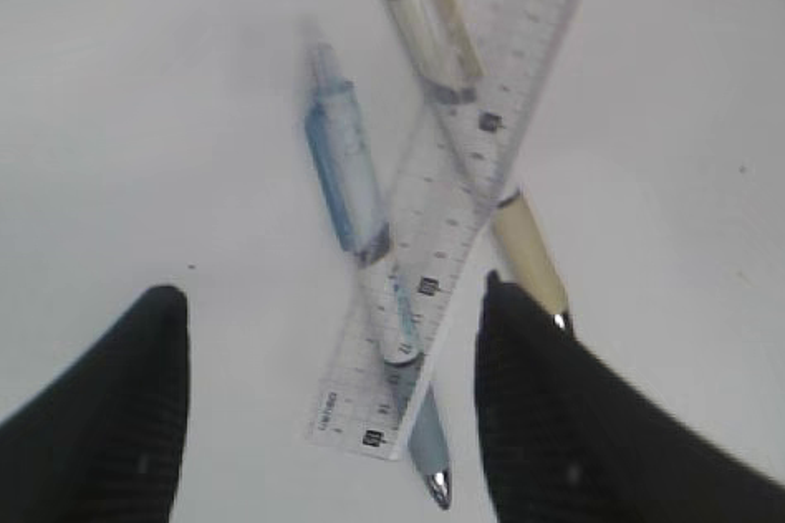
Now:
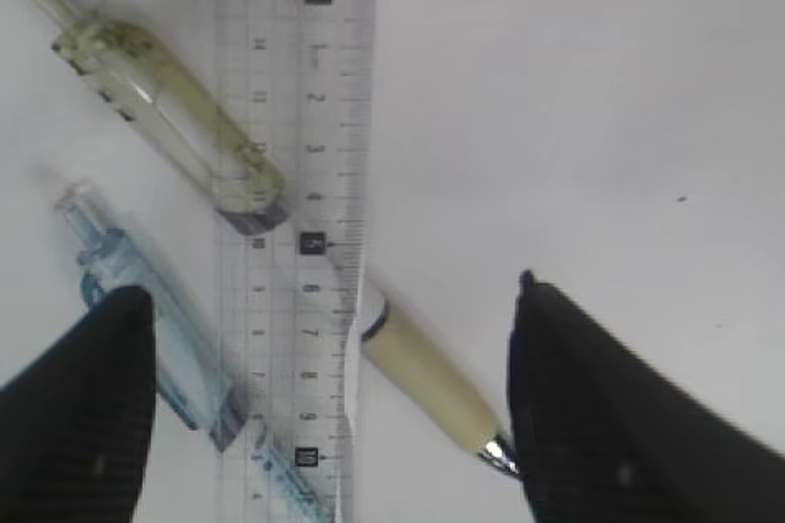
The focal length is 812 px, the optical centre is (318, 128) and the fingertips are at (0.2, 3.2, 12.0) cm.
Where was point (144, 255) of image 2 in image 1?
[358, 103]
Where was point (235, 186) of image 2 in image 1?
[450, 66]
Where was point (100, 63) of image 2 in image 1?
out of view
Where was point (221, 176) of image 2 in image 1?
[443, 56]
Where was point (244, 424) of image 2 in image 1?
[389, 251]
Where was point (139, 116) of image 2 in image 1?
out of view
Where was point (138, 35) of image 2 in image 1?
out of view
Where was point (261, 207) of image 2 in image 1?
[462, 86]
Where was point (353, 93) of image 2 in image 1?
[558, 21]
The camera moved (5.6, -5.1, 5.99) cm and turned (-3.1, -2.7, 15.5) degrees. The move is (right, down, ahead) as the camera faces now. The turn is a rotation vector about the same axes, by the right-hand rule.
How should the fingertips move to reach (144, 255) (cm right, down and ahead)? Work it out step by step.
Same point in image 1: (358, 103)
Lens distortion: small
Without the rotation = (358, 103) rotated by (3.1, 2.7, -15.5) degrees = (382, 44)
Shift in x = 382 − 144 = 238 px
Pixels from centre = 382 − 318 = 64 px
Depth = (focal length × move right − pixels from centre × move ahead) / shift = (812 × 5.6 − 64 × 5.99) / 238 = (4547.2 − 383.36) / 238 = 4163.84 / 238 = 17.5 cm
Right of the camera = (x − centre x) × depth / focal length = (144 − 318) × 17.5 / 812 = -3.8 cm
Down from the camera = (y − centre y) × depth / focal length = (255 − 128) × 17.5 / 812 = 2.7 cm
From the fingertips = (right, down, depth) − fingertips = (-3.8, 2.7, 17.5) − (0.2, 3.2, 12.0) = (-4.0, -0.5, 5.5) cm
Would closing now pinch that exact spot? no
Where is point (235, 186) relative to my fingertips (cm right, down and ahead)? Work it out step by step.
Same point in image 1: (450, 66)
Lens distortion: small
Without the rotation = (450, 66) rotated by (3.1, 2.7, -15.5) degrees = (462, -17)
Shift in x = 462 − 235 = 227 px
Pixels from centre = 462 − 318 = 144 px
Depth = (focal length × move right − pixels from centre × move ahead) / shift = (812 × 5.6 − 144 × 5.99) / 227 = (4547.2 − 862.56) / 227 = 3684.64 / 227 = 16.2 cm
Right of the camera = (x − centre x) × depth / focal length = (235 − 318) × 16.2 / 812 = -1.7 cm
Down from the camera = (y − centre y) × depth / focal length = (186 − 128) × 16.2 / 812 = 1.2 cm
From the fingertips = (right, down, depth) − fingertips = (-1.7, 1.2, 16.2) − (0.2, 3.2, 12.0) = (-1.9, -2.0, 4.2) cm
Would closing now pinch that exact spot? no
